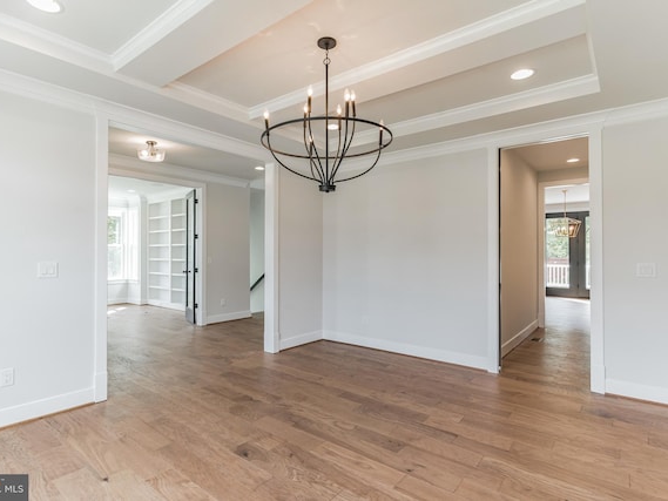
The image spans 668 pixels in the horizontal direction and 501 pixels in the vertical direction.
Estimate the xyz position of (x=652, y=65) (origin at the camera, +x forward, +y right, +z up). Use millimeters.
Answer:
(2649, 2156, 1259)

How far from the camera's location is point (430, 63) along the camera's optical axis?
2650 millimetres

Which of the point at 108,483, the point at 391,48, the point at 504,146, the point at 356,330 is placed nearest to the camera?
the point at 108,483

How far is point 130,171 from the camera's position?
5594 mm

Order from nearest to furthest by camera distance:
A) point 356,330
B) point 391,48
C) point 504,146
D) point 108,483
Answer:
1. point 108,483
2. point 391,48
3. point 504,146
4. point 356,330

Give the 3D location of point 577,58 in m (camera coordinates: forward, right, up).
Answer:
(2.78, 1.74, 1.38)

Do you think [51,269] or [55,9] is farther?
[51,269]

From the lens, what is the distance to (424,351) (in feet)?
15.3

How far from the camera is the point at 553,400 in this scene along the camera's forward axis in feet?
11.1

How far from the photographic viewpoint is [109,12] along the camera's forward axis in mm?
2190

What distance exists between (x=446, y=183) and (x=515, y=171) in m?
1.36

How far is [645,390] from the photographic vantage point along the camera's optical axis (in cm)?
340

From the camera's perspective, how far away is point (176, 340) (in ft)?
17.9

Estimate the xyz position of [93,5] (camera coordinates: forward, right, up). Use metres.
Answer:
(2.13, -1.37, 1.40)

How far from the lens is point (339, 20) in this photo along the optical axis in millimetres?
2323

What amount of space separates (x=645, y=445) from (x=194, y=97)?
4.31 metres

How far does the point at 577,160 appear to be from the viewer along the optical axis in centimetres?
553

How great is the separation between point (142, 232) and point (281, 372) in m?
6.48

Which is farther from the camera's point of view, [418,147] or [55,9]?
[418,147]

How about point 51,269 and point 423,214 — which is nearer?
point 51,269

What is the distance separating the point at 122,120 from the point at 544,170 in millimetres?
6162

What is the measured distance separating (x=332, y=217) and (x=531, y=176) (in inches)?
126

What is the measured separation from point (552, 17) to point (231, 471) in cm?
317
